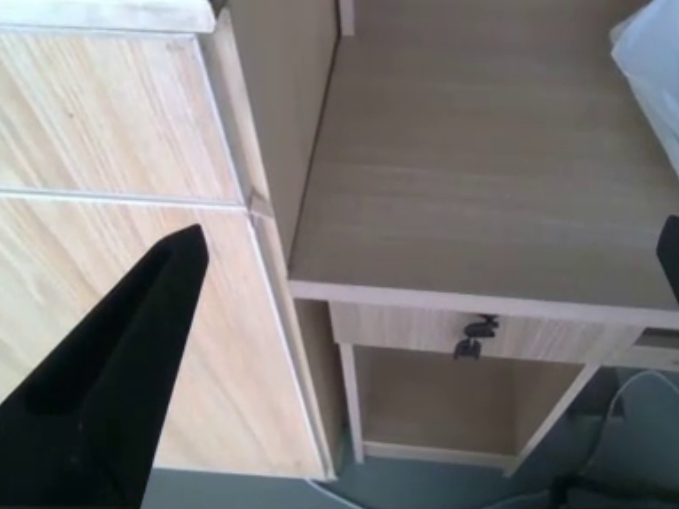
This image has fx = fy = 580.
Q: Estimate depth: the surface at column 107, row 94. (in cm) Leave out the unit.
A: 31
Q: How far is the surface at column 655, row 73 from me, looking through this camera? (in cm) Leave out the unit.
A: 53
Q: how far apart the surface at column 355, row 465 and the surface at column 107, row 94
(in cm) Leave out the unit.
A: 88
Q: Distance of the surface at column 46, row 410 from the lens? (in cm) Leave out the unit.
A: 9
